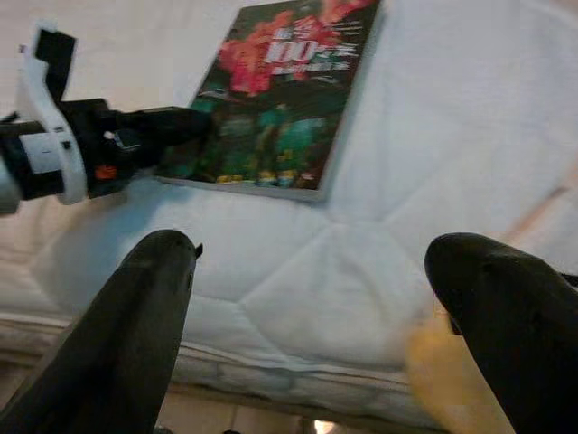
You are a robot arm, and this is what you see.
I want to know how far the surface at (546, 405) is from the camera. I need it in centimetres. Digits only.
6.4

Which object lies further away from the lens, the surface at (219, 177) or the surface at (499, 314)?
surface at (219, 177)

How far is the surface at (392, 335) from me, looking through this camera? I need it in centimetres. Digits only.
21.9

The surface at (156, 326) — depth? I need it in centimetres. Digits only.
7.1

